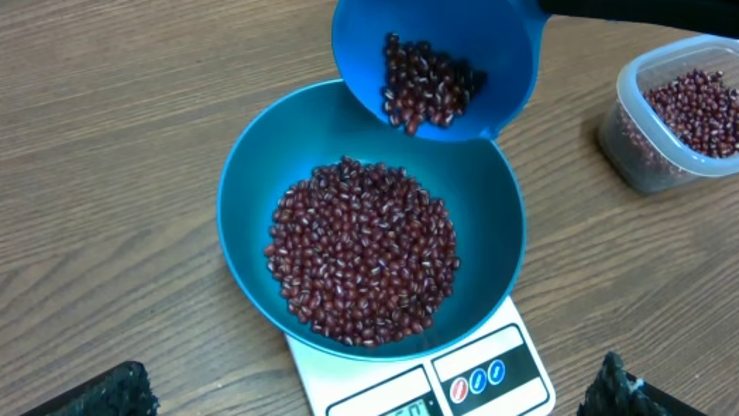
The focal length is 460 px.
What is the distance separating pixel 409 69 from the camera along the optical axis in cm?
21.7

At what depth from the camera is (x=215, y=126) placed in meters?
0.38

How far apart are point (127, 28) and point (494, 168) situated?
342mm

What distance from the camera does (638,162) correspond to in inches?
14.76

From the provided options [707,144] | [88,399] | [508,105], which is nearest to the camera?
[88,399]

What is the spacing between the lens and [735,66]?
408mm

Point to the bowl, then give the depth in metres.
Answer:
(243, 184), 0.262 metres

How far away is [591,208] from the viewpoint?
0.39 meters

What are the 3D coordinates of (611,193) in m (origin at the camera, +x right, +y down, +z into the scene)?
(0.212, -0.012, 0.396)

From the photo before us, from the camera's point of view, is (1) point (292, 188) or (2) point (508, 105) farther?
(1) point (292, 188)

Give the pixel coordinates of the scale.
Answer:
[491, 381]

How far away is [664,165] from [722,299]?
12.3 centimetres

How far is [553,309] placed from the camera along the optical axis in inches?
13.41

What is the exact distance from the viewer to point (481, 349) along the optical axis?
11.77 inches

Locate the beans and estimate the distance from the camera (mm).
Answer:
[364, 254], 279 mm

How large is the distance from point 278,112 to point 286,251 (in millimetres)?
83

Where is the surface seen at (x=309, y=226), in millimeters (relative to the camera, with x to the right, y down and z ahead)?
(-37, 12, 288)

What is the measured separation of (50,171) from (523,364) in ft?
1.20

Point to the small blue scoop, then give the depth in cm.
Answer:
(440, 43), 21.3 cm

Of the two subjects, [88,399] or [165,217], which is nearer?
[88,399]

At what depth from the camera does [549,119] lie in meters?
0.43
